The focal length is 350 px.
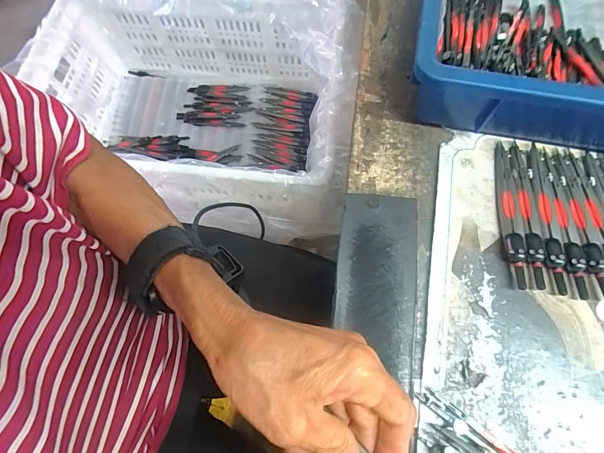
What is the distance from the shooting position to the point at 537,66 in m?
0.300

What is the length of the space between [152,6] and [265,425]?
2.174 feet

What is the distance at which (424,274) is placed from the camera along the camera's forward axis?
0.918 ft

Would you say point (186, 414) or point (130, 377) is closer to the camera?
point (130, 377)

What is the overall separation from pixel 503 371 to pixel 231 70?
0.685m

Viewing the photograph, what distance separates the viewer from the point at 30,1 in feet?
4.150

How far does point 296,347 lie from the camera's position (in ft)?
0.576

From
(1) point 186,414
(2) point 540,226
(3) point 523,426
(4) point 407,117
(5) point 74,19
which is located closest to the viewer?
(3) point 523,426

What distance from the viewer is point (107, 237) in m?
0.248

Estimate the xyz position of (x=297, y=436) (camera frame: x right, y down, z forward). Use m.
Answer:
(-0.002, 0.095, 0.164)

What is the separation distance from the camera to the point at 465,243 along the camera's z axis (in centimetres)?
28.1

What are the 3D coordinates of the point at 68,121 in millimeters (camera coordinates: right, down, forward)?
(-160, -72, 245)

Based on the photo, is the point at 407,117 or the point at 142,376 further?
the point at 407,117

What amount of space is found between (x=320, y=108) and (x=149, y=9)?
1.189 feet

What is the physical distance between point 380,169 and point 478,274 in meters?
0.117

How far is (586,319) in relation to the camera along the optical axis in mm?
259

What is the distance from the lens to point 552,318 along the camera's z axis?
261 millimetres

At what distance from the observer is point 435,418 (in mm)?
241

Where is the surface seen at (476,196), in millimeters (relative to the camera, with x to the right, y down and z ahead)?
(149, -26, 294)

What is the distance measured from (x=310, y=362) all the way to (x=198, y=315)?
62 mm

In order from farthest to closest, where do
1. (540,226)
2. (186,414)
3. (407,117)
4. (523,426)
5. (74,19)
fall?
(74,19) > (186,414) > (407,117) > (540,226) > (523,426)

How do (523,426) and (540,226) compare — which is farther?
(540,226)

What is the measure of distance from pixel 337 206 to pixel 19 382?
38.7cm
